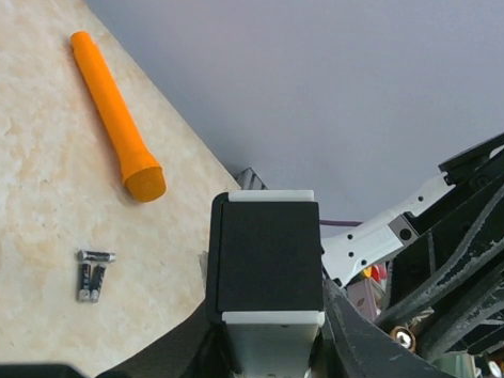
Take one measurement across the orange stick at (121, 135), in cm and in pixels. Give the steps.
True size ≈ 23.8 cm
Opposite edges: (71, 35), (154, 200)
Apparent size = sqrt((154 - 71)^2 + (200 - 35)^2) = 185 px
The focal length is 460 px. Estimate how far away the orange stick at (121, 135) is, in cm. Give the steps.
Distance = focal length * true size / apparent size = 460 * 23.8 / 185 = 59.2 cm
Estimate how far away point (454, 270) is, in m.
0.175
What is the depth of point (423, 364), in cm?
8.3
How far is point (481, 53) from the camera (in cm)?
70.5
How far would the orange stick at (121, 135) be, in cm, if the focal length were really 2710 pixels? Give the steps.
Distance = focal length * true size / apparent size = 2710 * 23.8 / 185 = 348.6 cm
